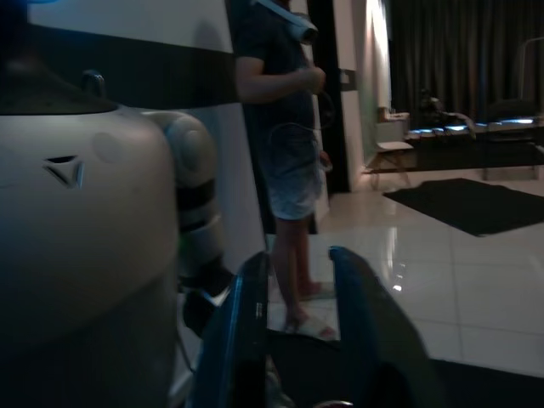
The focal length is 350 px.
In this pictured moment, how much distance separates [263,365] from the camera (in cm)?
7.2

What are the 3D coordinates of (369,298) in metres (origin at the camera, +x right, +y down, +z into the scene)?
(0.023, 0.023, 0.080)

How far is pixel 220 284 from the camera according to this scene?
0.418 metres

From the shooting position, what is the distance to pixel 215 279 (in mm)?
415

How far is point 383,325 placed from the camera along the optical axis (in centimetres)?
7.5

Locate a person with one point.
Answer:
(286, 144)

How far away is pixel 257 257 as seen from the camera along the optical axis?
4.22 inches

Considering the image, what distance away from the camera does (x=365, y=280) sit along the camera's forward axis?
0.086m

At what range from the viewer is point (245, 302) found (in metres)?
0.081

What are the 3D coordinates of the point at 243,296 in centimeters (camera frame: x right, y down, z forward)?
(-0.7, 2.3, 8.3)

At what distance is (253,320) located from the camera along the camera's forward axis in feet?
0.254

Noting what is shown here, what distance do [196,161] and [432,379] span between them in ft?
0.981
